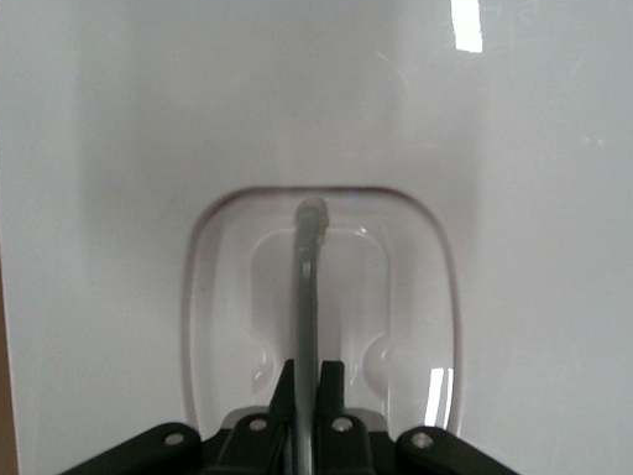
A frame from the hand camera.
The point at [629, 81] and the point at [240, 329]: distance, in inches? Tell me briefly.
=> The distance separating the point at [629, 81] and the point at [240, 329] is roughly 6 inches.
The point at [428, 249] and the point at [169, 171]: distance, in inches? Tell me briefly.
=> The distance separating the point at [428, 249] and the point at [169, 171] is roughly 3 inches.
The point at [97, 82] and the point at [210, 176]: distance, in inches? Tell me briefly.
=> The distance separating the point at [97, 82] and the point at [210, 176] is roughly 2 inches.
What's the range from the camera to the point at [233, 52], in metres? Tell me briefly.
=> Looking through the camera, the point at [233, 52] is about 0.15 metres away.
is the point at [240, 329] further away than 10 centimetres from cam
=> Yes.
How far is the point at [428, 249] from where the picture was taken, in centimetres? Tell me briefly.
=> The point at [428, 249] lies at roughly 15 centimetres from the camera.
